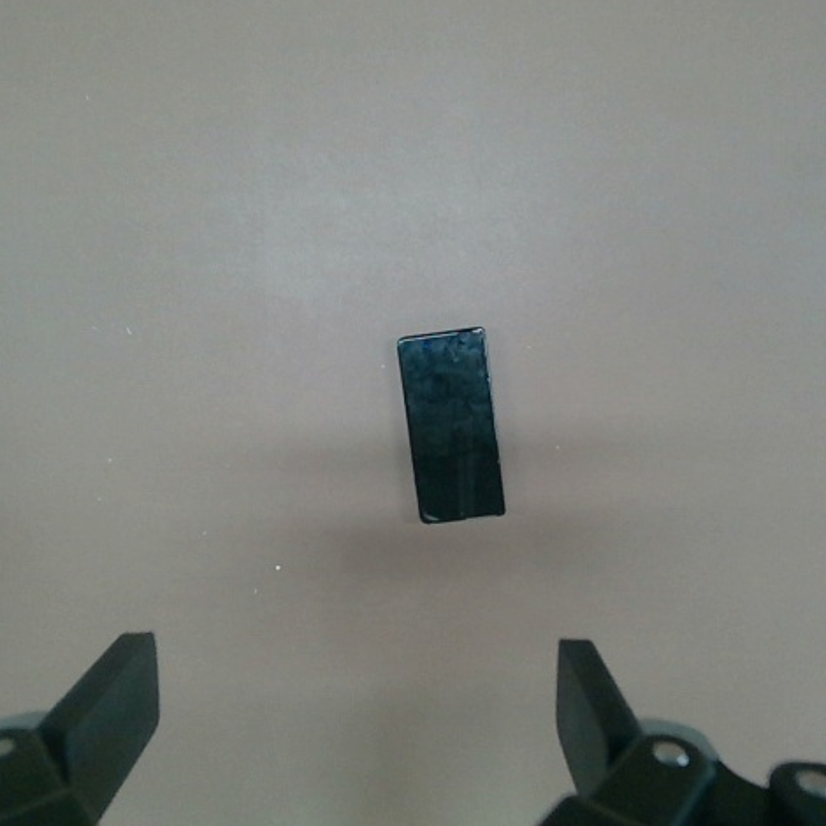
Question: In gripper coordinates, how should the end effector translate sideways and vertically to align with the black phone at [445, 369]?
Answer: Right 4.4 cm; up 4.4 cm

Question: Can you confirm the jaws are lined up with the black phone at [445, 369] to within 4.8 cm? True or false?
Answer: False

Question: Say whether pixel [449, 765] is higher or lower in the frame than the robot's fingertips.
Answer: Lower

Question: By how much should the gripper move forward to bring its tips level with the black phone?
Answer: 39.6 cm

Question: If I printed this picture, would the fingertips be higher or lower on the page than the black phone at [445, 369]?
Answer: Lower

